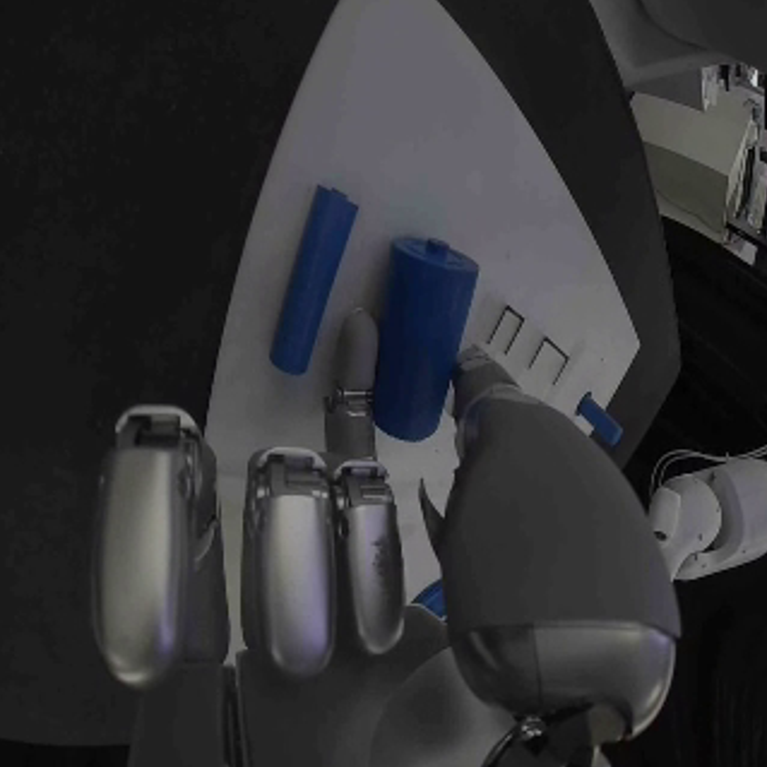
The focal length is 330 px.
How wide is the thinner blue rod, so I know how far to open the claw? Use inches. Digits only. 0.6
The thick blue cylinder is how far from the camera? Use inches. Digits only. 4.5
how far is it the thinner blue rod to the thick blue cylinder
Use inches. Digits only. 1.6
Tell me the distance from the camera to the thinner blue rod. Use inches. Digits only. 3.9
